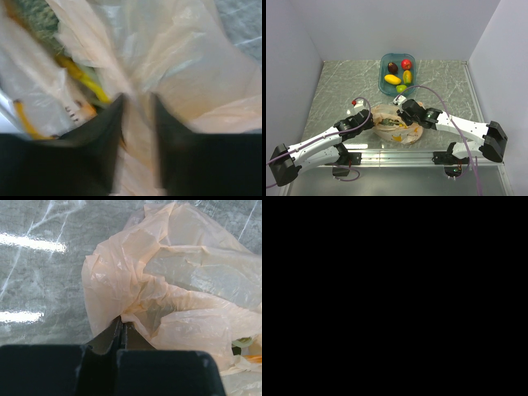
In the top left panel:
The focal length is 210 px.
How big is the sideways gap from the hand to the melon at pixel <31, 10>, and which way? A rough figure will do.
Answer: Left by 3 inches.
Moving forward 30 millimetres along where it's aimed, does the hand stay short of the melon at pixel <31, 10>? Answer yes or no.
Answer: Yes.
